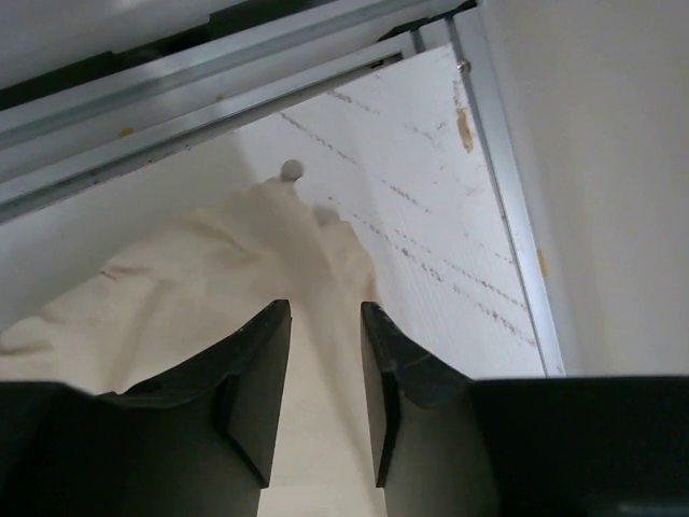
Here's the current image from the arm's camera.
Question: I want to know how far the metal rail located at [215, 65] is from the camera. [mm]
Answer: Along the camera's viewing axis, the metal rail located at [215, 65] is 236 mm out.

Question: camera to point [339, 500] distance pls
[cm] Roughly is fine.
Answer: The estimated depth of point [339, 500] from the camera is 31 cm.

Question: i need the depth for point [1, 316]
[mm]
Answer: The distance from the camera to point [1, 316] is 218 mm.

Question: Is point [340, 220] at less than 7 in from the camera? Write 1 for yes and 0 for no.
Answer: 0

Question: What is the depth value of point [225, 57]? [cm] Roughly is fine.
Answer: Point [225, 57] sits 24 cm from the camera.

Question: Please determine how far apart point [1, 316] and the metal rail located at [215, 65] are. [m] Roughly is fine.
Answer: Between point [1, 316] and the metal rail located at [215, 65], the distance is 0.18 m.

